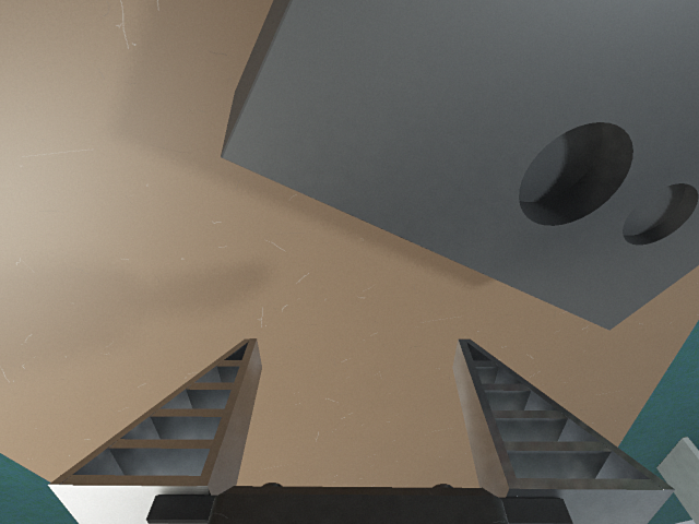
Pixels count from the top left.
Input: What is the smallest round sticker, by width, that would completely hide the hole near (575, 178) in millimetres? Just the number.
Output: 37
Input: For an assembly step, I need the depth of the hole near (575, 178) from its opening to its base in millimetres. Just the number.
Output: 16
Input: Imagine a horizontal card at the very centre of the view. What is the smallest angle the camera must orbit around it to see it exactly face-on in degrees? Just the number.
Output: 41
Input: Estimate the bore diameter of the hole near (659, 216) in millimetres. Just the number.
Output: 27
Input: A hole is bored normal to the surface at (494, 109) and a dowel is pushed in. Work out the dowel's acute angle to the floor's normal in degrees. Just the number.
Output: 0
